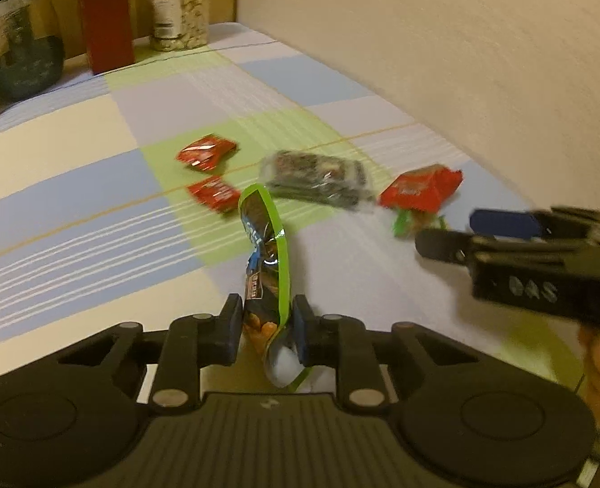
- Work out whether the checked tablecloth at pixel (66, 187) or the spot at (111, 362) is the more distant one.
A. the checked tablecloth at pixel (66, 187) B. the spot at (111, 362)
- A
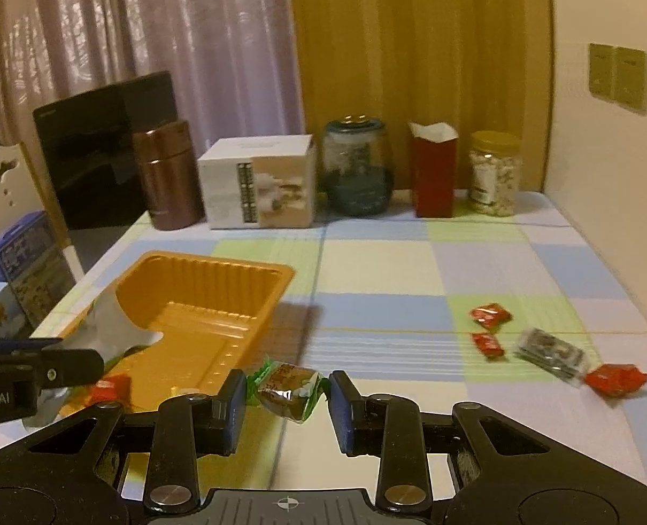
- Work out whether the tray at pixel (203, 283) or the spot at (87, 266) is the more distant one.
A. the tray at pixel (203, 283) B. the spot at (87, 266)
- B
